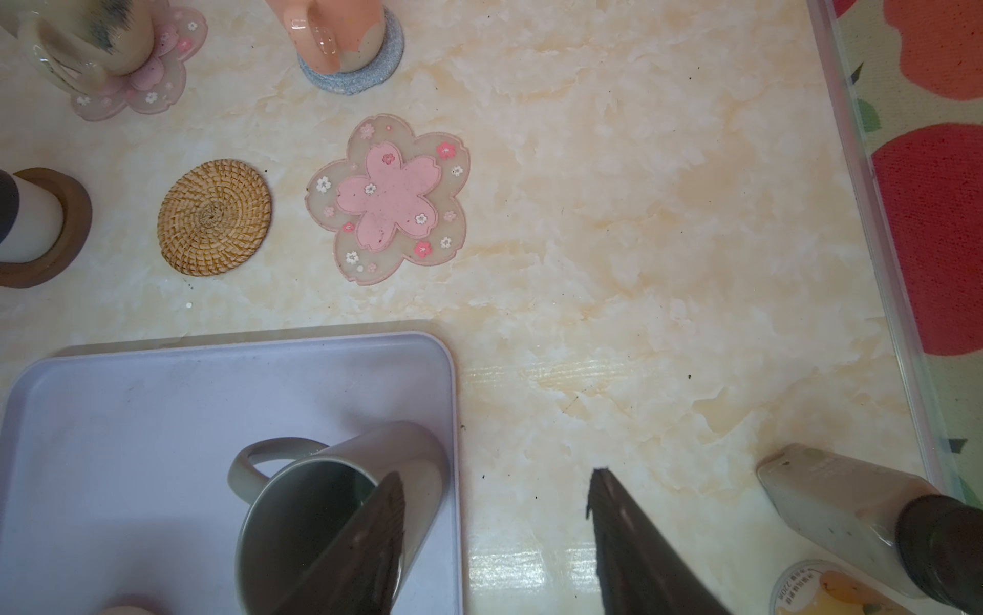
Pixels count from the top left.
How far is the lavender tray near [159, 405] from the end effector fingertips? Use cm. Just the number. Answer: 34.8
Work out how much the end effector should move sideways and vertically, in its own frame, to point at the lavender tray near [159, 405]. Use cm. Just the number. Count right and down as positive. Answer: -28.3, +12.2
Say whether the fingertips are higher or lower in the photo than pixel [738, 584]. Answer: higher
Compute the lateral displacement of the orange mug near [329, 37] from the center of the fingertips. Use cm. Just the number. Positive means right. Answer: -13.1
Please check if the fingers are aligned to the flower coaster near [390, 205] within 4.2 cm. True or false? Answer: false
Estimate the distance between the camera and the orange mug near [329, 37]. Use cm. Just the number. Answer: 27.6
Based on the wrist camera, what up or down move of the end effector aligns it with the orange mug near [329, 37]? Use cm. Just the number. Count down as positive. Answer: -13.5
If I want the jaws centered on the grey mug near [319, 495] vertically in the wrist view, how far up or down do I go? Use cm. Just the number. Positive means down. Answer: +11.3
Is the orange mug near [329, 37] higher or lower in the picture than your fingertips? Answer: higher
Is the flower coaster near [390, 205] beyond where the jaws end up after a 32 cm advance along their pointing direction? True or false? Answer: false
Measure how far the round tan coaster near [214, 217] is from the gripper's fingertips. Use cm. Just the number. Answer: 36.6
